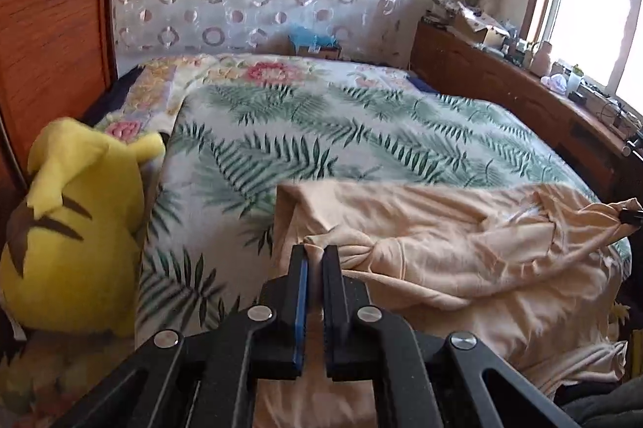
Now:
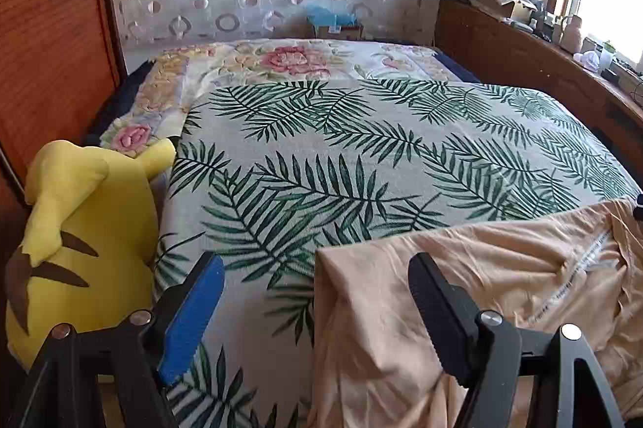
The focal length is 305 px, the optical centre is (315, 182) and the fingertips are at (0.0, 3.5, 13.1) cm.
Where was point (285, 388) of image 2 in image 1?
[248, 285]
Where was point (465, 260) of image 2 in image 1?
[392, 199]
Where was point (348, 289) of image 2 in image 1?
[303, 197]
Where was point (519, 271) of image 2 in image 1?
[441, 217]
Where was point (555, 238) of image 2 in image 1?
[480, 202]
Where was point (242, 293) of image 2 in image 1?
[220, 220]
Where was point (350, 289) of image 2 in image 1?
[304, 196]
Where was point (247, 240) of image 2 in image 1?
[226, 186]
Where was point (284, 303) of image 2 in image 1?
[252, 227]
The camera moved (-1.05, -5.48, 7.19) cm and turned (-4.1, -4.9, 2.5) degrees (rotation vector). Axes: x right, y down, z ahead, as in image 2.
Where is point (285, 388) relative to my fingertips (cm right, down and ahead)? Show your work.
Same point in image 1: (248, 285)
Lens distortion: too large to triangulate
Estimated depth ≈ 14.0 cm
Right of the camera ≈ -1.6 cm
Down from the camera ≈ 11.4 cm
From the fingertips = (right, down, depth) - fingertips = (-1.6, 11.4, 14.0) - (0.0, 3.5, 13.1) = (-1.6, 7.9, 0.9) cm
Would the fingertips close on that exact spot? no
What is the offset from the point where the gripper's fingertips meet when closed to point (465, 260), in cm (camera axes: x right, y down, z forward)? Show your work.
Same point in image 1: (392, 199)
Lens distortion: too large to triangulate
Estimated depth ≈ 18.6 cm
Right of the camera ≈ 10.3 cm
Down from the camera ≈ 5.4 cm
From the fingertips = (right, down, depth) - fingertips = (10.3, 5.4, 18.6) - (0.0, 3.5, 13.1) = (10.3, 1.9, 5.5) cm
Would the fingertips close on that exact spot? no
